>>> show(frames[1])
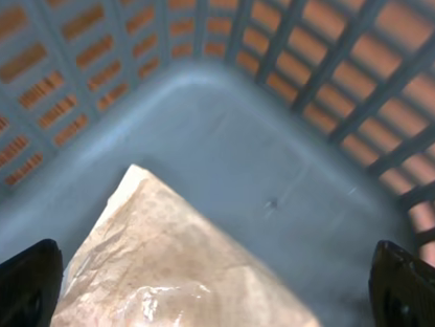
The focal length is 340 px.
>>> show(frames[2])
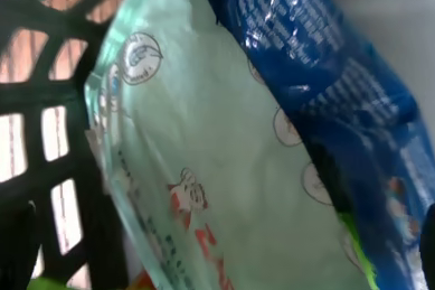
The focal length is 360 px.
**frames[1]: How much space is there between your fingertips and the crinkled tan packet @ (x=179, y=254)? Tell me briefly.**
5.1 inches in a straight line.

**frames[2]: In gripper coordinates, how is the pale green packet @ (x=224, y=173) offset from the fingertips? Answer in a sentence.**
Shift 0.0 inches right, 0.5 inches up and 0.3 inches forward.

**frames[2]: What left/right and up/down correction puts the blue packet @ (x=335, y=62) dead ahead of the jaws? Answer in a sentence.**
Shift it 1.3 inches right and 1.4 inches up.

